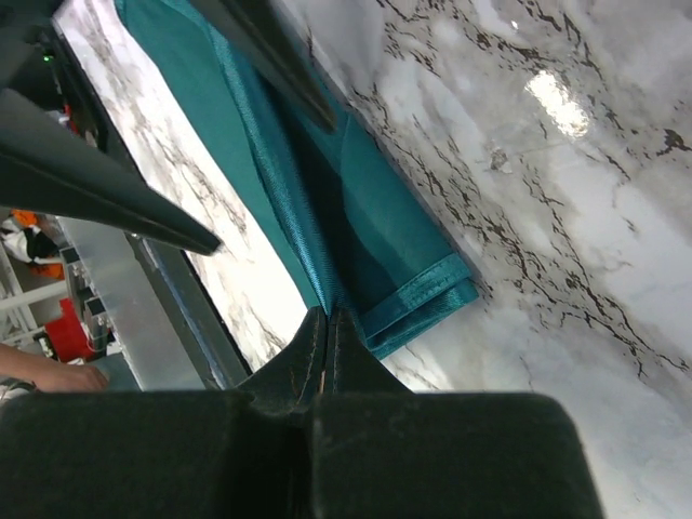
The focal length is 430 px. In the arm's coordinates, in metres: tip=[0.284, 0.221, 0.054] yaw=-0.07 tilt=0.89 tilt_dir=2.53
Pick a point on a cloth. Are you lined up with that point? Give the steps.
Cloth: pixel (359, 248)
Going straight down, the gripper lands at: (382, 291)
Error right in the image ≈ -0.013 m
Error up in the image ≈ 0.014 m
Image right, in the arm's axes = (cos(yaw), sin(yaw)) = (cos(-0.07), sin(-0.07)) = (0.998, -0.070)
Image up, in the arm's axes = (-sin(yaw), cos(yaw)) = (0.070, 0.998)
Move = error right · image right + error up · image up = -0.013 · (0.998, -0.070) + 0.014 · (0.070, 0.998) = (-0.012, 0.015) m
Goal = tip + move = (0.284, 0.221) + (-0.012, 0.015) = (0.272, 0.236) m
Length of the move = √((-0.012)² + 0.015²) = 0.019 m
Lined up (within 0.02 m)? 0.019 < 0.02, so yes
